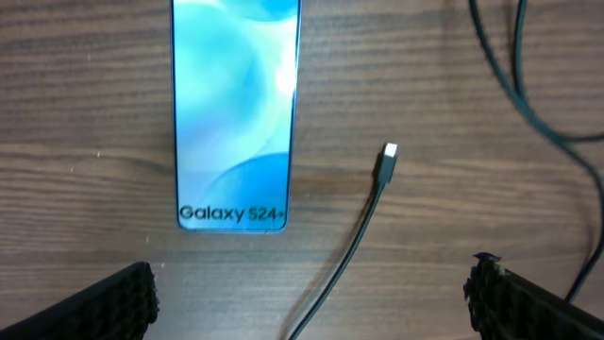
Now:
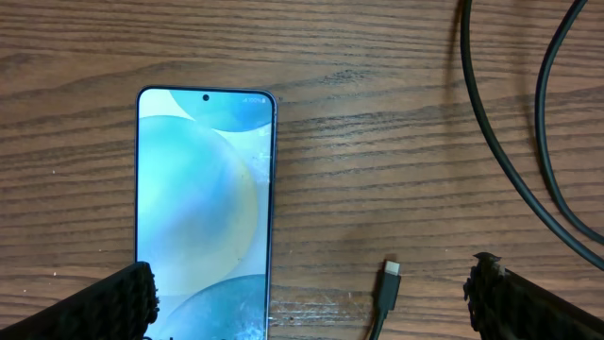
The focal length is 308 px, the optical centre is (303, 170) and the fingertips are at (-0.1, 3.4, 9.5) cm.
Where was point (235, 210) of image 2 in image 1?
[261, 97]
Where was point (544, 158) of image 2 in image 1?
[516, 61]
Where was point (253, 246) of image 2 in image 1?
[279, 128]
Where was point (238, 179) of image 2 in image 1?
[264, 70]
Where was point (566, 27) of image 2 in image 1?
out of view
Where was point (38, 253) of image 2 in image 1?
[81, 135]
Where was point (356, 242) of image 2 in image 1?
[362, 129]
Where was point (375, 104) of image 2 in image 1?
[385, 5]
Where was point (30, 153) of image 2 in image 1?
[63, 37]
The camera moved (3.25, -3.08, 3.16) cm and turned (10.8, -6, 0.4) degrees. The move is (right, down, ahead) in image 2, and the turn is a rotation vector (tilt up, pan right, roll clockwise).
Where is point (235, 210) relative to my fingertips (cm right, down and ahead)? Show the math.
Match in image 1: (261, 97)
Lens distortion: small
Corrected for the turn = (261, 97) rotated by (-10.8, 6, -0.4) degrees = (294, 157)
Parallax in x = 294 - 235 = 59 px
Pixels from centre = 294 - 303 = -9 px
Depth = (focal length · move right - pixels from centre · move ahead) / parallax = (308 · 3.25 - (-9) · 3.16) / 59 = (1001 - (-28.44)) / 59 = 1029.44 / 59 = 17.4 cm
Right of the camera = (x - centre x) · depth / focal length = (235 - 303) · 17.4 / 308 = -3.8 cm
Down from the camera = (y - centre y) · depth / focal length = (210 - 170) · 17.4 / 308 = 2.3 cm
Offset = (right, down, depth) - fingertips = (-3.8, 2.3, 17.4) - (-0.1, 3.4, 9.5) = (-3.7, -1.1, 7.9) cm
Between the fingers? no
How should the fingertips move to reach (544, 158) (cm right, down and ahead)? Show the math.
Match in image 1: (516, 61)
Lens distortion: small
Corrected for the turn = (516, 61) rotated by (-10.8, 6, -0.4) degrees = (554, 115)
Parallax in y = 115 - 158 = -43 px
Pixels from centre = 115 - 170 = -55 px
Depth = (focal length · move down - pixels from centre · move ahead) / parallax = (308 · (-3.08) - (-55) · 3.16) / (-43) = (-948.64 - (-173.8)) / (-43) = -774.84 / (-43) = 18.0 cm
Right of the camera ≈ 14.3 cm
Down from the camera ≈ -0.7 cm
Offset = (right, down, depth) - fingertips = (14.3, -0.7, 18.0) - (-0.1, 3.4, 9.5) = (14.4, -4.1, 8.5) cm
Between the fingers? no
